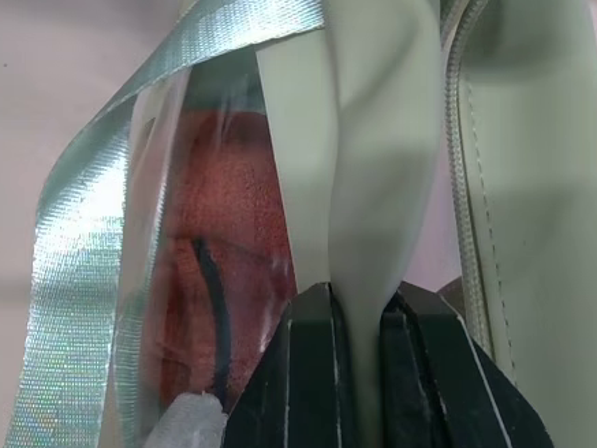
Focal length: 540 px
The distance between the lens and the surface at (108, 236) is 136 mm.
The image puts the surface at (507, 187) at a depth of 107 mm.
Measured point to point, the surface at (507, 187) and the surface at (392, 29) are 38 mm apart.
